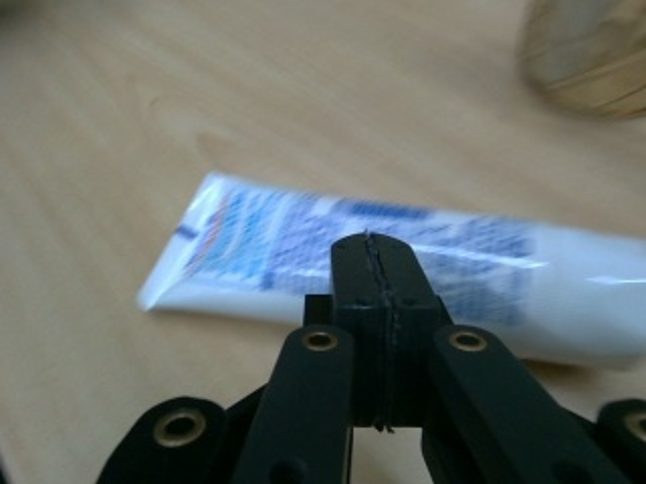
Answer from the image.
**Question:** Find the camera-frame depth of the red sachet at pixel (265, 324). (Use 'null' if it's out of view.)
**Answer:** null

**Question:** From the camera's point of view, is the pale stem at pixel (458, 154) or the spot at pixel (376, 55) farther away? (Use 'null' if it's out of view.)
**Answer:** null

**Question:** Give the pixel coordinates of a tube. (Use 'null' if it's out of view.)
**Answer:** (257, 243)

